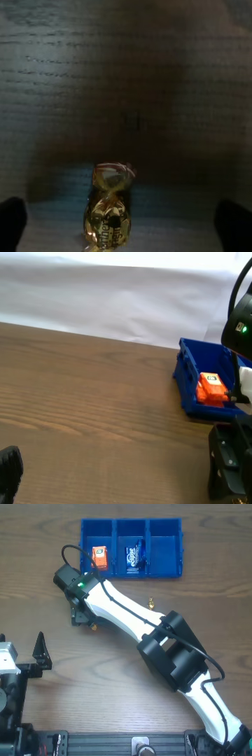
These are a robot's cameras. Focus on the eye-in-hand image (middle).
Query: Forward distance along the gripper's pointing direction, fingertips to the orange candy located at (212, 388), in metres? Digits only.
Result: 0.283
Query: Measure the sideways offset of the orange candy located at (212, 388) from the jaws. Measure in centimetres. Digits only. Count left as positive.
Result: -13.0
